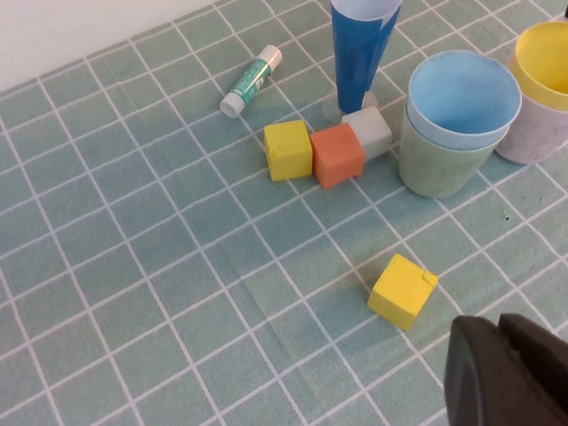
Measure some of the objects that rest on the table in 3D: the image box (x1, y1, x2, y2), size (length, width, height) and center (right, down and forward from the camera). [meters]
1. yellow cube: [367, 254, 438, 331], [0.038, 0.035, 0.036], [0.085, 0.061, 0.395] m
2. pale green cup: [399, 108, 502, 198], [0.067, 0.024, 0.079], [0.117, -0.033, 0.424] m
3. orange cube: [311, 123, 366, 189], [0.039, 0.037, 0.038], [0.042, -0.044, 0.455] m
4. yellow cube: [264, 121, 312, 182], [0.037, 0.036, 0.038], [0.002, -0.050, 0.458] m
5. white cube: [342, 106, 392, 161], [0.037, 0.031, 0.031], [0.072, -0.065, 0.470] m

